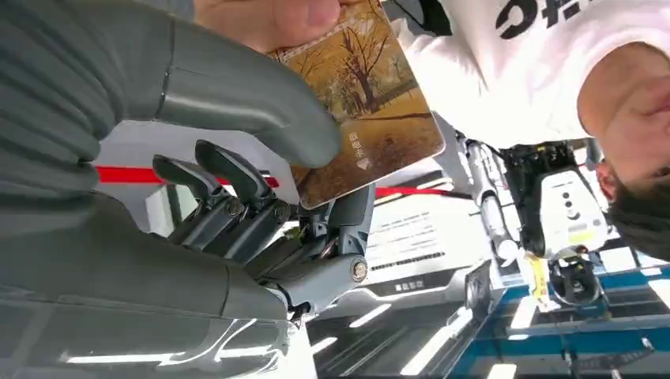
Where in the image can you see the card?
(371, 110)

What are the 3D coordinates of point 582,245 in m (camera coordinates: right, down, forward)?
(1.148, 0.252, 1.573)

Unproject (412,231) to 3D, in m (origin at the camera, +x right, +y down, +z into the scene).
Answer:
(1.716, 0.886, 7.603)

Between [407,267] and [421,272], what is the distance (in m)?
0.324

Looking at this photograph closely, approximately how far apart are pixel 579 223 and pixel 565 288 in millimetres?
357

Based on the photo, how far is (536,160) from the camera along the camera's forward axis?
1.706 m

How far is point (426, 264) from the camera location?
7422 mm

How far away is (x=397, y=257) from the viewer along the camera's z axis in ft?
25.281

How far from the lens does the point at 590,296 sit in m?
1.674

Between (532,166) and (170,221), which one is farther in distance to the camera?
(170,221)

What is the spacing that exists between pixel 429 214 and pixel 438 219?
22.4cm

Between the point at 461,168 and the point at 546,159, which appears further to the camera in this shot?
the point at 461,168

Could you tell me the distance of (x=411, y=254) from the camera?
24.868 feet

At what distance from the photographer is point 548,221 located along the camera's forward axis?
1579mm

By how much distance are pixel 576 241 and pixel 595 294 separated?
345mm

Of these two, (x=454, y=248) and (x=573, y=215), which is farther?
(x=454, y=248)

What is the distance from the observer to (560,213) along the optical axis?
1569mm

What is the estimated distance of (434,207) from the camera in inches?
294.11
